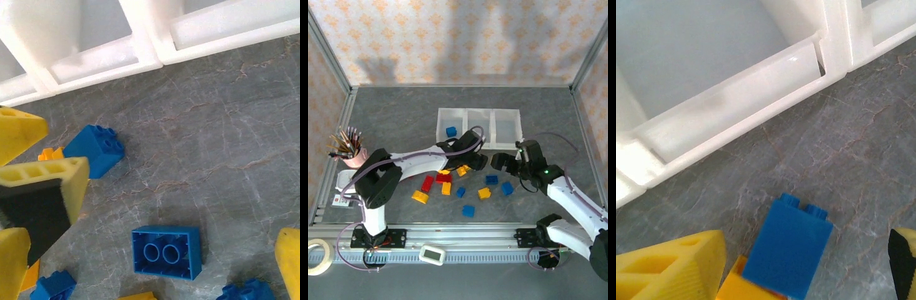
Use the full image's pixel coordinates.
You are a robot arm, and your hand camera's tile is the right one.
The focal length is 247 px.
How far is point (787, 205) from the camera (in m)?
0.119
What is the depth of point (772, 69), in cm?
11.6
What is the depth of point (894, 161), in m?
0.161
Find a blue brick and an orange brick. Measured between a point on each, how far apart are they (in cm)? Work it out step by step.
Blue brick: at (785, 253), depth ~ 11.5 cm
Orange brick: at (739, 286), depth ~ 11.1 cm
Offset in the image plane ~ 2.5 cm
Depth offset = 11.5 - 11.1 = 0.4 cm
Total distance = sqrt(offset in the image plane**2 + depth offset**2) = sqrt(2.5**2 + 0.4**2) = 2.5 cm
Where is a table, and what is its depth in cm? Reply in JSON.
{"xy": [905, 143], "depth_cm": 16.4}
